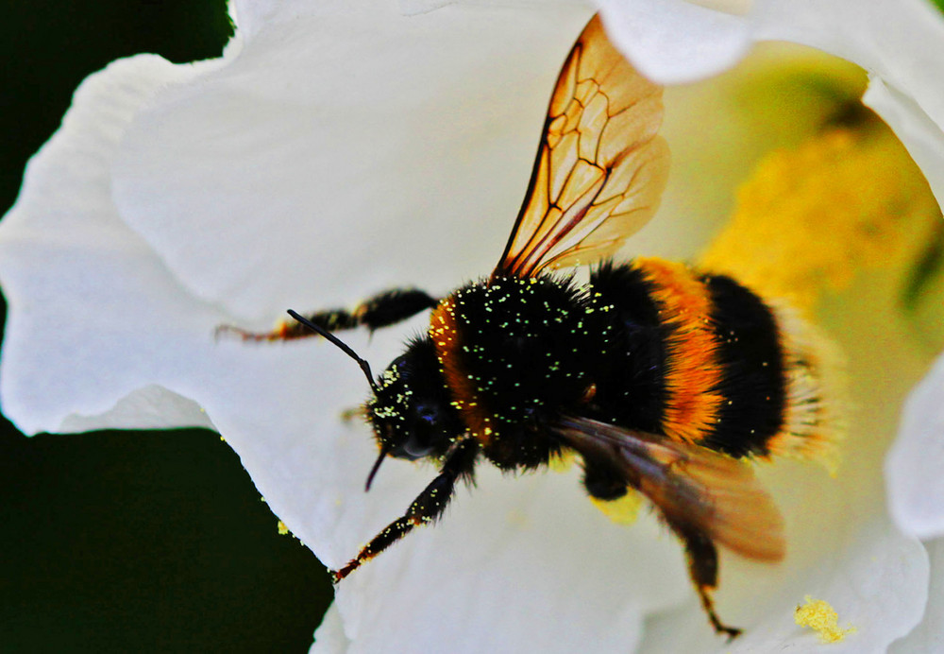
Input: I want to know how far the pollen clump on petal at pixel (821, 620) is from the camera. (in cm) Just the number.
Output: 6.8
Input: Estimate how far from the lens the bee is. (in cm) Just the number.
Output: 7.0
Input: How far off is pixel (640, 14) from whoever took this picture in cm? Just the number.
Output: 6.0
